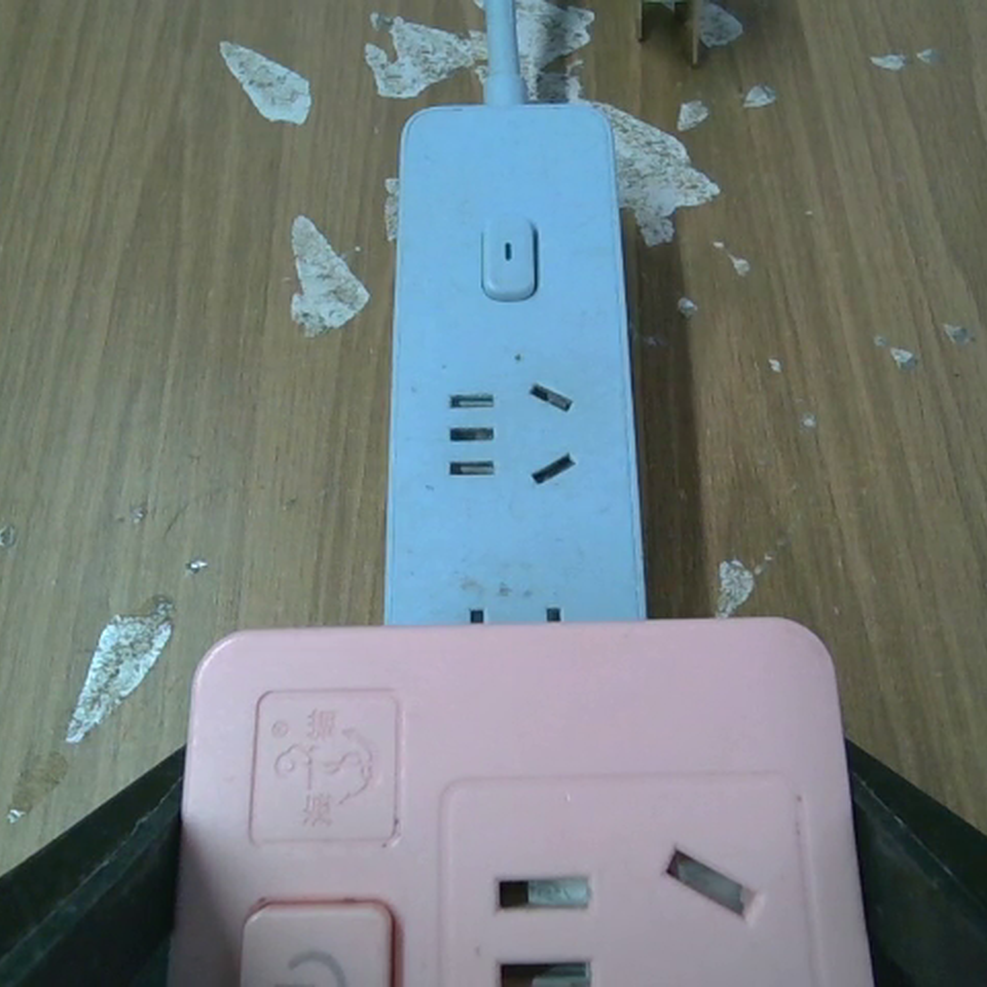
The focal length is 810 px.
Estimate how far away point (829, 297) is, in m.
0.189
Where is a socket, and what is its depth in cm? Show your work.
Location: (515, 494)
Endpoints: (393, 366), (629, 362)
Span in the image = √((629 − 393)² + (366 − 362)²) = 236 px
Real span ≈ 4.2 cm
Distance from the camera = focal length × real span / span in the image = 810 × 4.2 / 236 = 14.4 cm
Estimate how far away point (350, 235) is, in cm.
19.5
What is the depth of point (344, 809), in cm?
6.9
